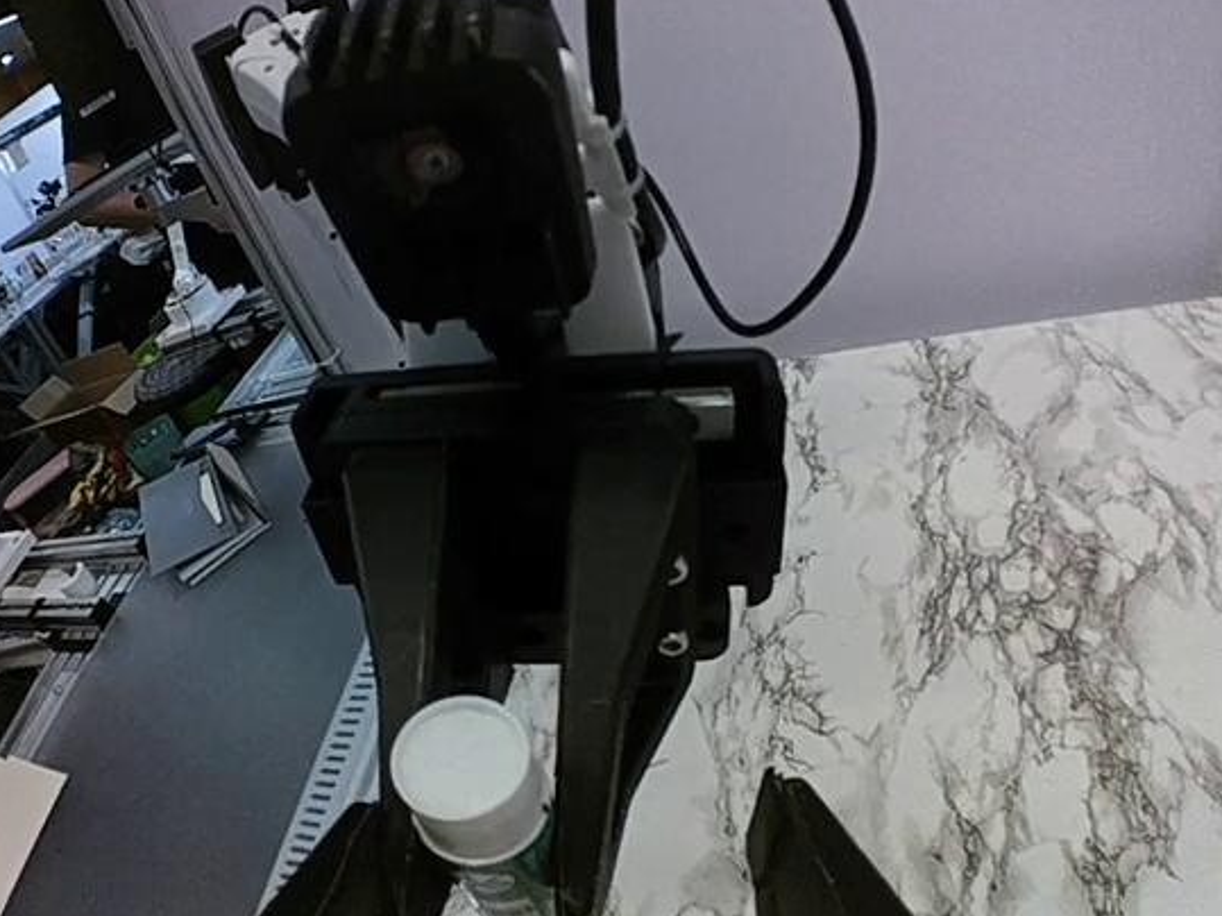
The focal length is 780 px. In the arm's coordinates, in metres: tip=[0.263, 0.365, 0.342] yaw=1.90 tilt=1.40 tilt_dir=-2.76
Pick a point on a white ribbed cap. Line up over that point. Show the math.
White ribbed cap: pixel (465, 769)
Going straight down, the gripper lands at: (559, 838)
Error right in the image ≈ -0.007 m
Error up in the image ≈ 0.004 m
Image right, in the arm's axes = (cos(yaw), sin(yaw)) = (cos(1.90), sin(1.90)) = (-0.323, 0.946)
Image up, in the arm's axes = (-sin(yaw), cos(yaw)) = (-0.946, -0.323)
Move = error right × image right + error up × image up = -0.007 × (-0.323, 0.946) + 0.004 × (-0.946, -0.323) = (-0.002, -0.008) m
Target = tip + move = (0.263, 0.365) + (-0.002, -0.008) = (0.261, 0.357) m
Length of the move = √((-0.002)² + (-0.008)²) = 0.008 m
Lined up to begin with (within 0.02 m)? 0.008 < 0.02, so yes
